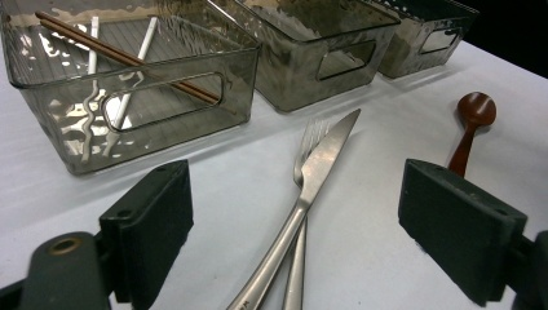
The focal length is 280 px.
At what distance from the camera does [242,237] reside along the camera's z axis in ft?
0.611

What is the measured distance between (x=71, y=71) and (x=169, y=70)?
167mm

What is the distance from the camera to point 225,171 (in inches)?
8.79

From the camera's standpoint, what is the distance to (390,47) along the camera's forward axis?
346 millimetres

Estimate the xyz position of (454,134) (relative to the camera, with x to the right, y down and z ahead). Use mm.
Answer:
(199, -23, 307)

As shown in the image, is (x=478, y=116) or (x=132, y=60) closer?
(x=132, y=60)

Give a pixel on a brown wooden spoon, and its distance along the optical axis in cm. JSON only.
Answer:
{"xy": [474, 110], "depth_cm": 31.6}

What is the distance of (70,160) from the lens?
7.32 inches

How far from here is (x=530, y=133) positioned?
13.07 inches

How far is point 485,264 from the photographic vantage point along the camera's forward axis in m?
0.065

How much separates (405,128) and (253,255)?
0.217 meters

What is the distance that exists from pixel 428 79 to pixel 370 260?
307 millimetres

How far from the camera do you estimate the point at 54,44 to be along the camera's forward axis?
306 millimetres

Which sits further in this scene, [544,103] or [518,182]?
[544,103]

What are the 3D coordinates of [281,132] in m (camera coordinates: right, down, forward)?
(0.007, -0.022, 0.266)

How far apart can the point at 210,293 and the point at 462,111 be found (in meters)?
0.328

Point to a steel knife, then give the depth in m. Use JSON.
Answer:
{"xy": [326, 154], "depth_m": 0.227}

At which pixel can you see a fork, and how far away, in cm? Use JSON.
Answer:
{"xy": [313, 133], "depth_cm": 27.2}

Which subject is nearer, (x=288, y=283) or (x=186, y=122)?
(x=288, y=283)

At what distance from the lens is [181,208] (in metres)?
0.082
